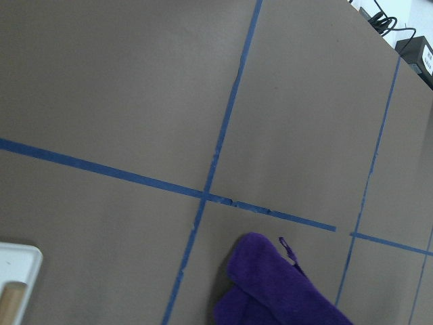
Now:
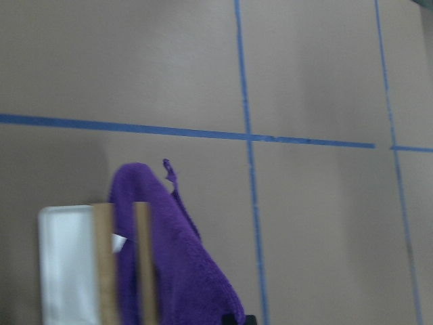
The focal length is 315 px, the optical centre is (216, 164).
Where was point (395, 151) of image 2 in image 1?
[353, 238]
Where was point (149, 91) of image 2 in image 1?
[107, 122]
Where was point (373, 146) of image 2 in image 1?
[334, 229]
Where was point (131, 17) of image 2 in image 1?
[114, 31]
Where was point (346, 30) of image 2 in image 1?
[352, 104]
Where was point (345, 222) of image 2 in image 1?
hidden
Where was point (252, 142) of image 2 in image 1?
[207, 202]
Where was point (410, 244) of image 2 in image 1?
out of view
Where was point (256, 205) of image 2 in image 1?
[186, 269]
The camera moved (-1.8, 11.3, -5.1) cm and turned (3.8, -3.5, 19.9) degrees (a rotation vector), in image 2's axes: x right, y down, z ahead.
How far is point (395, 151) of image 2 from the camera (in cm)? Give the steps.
In image 1: (353, 238)
Lens distortion: small
With the camera's turn undone = (353, 238) rotated by (-3.8, 3.5, -19.9) degrees = (400, 205)
Shift in y = 205 − 151 = 54 px
Pixels from centre = 205 − 164 = 41 px
Depth = (focal length × move down − pixels from centre × move ahead) ÷ shift = (315 × 11.3 − 41 × (-5.1)) ÷ 54 = (3559.5 − (-209.1)) ÷ 54 = 3768.6 ÷ 54 = 69.8 cm
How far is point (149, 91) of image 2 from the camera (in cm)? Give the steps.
In image 1: (107, 122)
Lens distortion: small
With the camera's turn undone = (107, 122) rotated by (-3.8, 3.5, -19.9) degrees = (124, 179)
Shift in y = 179 − 91 = 88 px
Pixels from centre = 179 − 164 = 15 px
Depth = (focal length × move down − pixels from centre × move ahead) ÷ shift = (315 × 11.3 − 15 × (-5.1)) ÷ 88 = (3559.5 − (-76.5)) ÷ 88 = 3636 ÷ 88 = 41.3 cm
